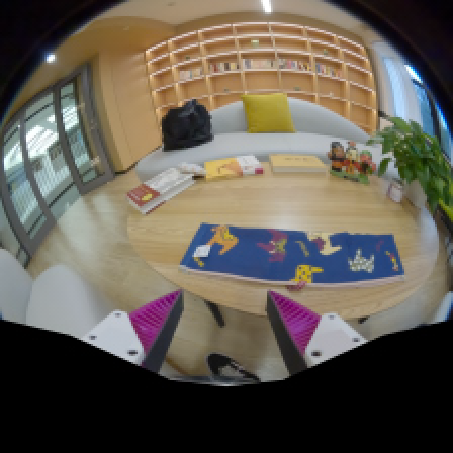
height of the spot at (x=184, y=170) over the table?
5.0 centimetres
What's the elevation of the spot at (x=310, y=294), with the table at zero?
0.0 centimetres
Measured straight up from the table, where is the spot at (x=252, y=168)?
2.1 centimetres
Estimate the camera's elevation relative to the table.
27.0 centimetres
